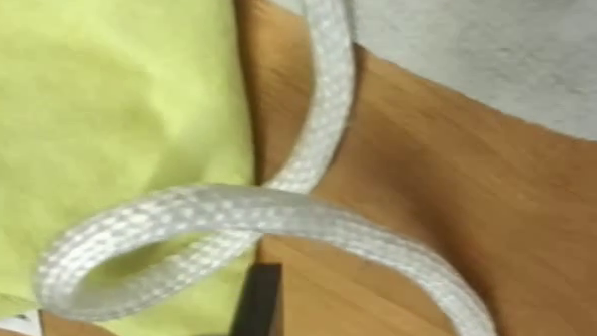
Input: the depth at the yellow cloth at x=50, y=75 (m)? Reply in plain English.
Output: I'd estimate 0.255 meters.
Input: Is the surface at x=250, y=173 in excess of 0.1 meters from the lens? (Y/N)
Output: Y.
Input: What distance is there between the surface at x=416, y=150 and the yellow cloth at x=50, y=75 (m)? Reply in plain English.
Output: Just about 0.128 meters.
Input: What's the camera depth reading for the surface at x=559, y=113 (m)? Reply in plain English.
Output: Roughly 0.226 meters from the viewpoint.
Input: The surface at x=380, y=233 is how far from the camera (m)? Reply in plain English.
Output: 0.235 meters or so.
